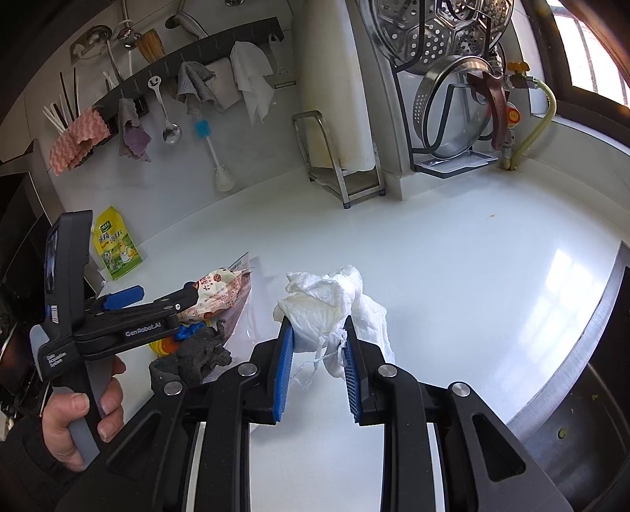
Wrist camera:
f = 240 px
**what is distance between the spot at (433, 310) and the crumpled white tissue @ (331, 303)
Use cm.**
13.1

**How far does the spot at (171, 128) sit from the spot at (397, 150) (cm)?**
44.2

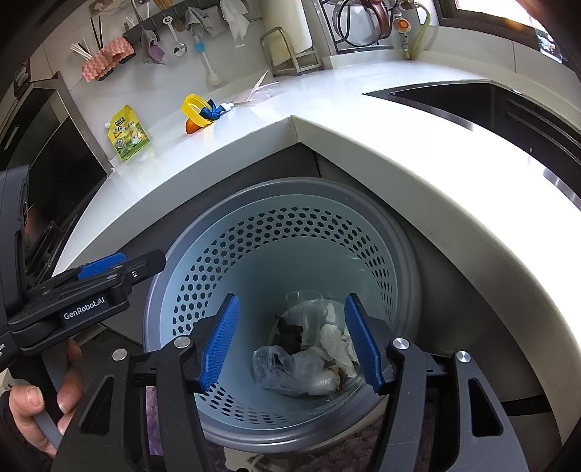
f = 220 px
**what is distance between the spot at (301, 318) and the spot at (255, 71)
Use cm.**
78.1

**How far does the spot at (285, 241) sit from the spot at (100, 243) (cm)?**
26.3

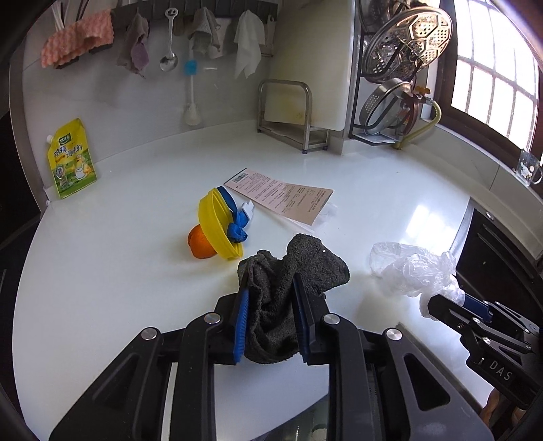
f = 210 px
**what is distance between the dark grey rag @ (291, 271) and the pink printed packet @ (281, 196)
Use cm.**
18.9

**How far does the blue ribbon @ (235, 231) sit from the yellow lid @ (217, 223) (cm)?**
3.1

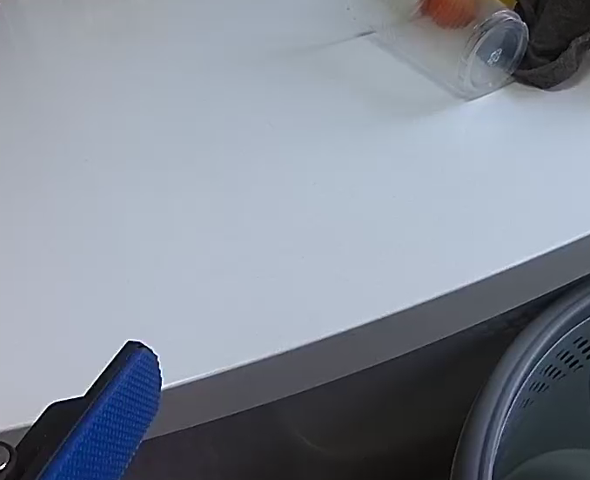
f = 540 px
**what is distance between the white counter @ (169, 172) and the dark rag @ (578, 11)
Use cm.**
23.3

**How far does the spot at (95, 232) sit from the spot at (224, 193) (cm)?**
6.2

